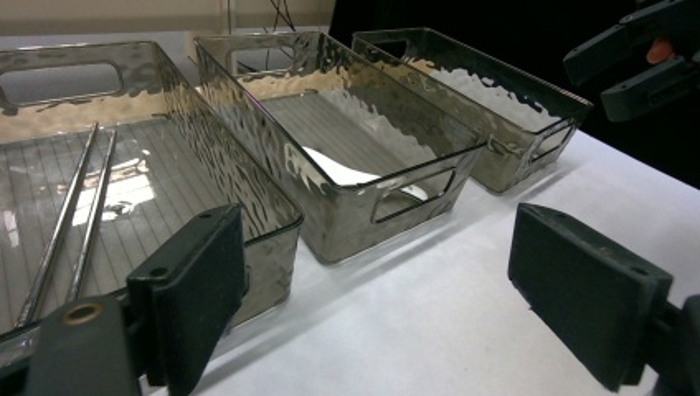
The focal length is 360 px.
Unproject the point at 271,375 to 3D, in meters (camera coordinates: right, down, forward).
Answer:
(-0.044, 0.100, 0.201)

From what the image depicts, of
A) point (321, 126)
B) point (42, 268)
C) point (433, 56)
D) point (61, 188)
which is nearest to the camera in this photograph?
point (42, 268)

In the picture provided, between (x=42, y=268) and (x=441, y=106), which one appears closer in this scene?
(x=42, y=268)

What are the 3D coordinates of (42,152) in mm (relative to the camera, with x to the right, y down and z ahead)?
(-259, -38, 299)

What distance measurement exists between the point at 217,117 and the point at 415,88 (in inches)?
9.15

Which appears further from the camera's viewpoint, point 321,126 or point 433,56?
point 433,56

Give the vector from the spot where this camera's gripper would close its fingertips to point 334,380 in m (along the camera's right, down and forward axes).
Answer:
(-0.019, 0.097, 0.091)

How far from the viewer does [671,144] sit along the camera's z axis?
64.4 centimetres

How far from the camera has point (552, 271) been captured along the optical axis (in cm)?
8.1

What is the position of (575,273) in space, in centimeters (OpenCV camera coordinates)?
(4.7, 1.6, 7.4)

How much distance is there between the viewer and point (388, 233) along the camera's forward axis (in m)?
0.29

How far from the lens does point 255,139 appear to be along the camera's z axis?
0.977ft

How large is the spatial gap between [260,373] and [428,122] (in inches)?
9.86

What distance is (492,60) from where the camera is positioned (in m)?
0.48

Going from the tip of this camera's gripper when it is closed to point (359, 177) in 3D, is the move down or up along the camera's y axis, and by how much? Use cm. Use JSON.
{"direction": "up", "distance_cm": 2.8}

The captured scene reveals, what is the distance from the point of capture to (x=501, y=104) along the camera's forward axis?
48.3cm

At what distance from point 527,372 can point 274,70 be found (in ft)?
1.27

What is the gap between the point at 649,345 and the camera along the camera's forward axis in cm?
6.3

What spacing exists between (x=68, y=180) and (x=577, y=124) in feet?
1.64

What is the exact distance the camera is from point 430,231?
313 mm

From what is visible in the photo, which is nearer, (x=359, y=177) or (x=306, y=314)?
(x=306, y=314)

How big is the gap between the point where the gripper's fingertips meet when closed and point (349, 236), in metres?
0.14

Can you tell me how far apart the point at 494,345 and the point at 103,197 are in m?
0.30

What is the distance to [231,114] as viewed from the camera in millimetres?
327

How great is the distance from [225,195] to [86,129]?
0.16m

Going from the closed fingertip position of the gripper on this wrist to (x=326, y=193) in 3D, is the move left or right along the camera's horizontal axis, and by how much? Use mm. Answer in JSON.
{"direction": "left", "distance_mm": 25}

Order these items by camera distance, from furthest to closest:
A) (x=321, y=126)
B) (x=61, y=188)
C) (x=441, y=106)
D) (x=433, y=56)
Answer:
(x=433, y=56) > (x=321, y=126) > (x=441, y=106) > (x=61, y=188)
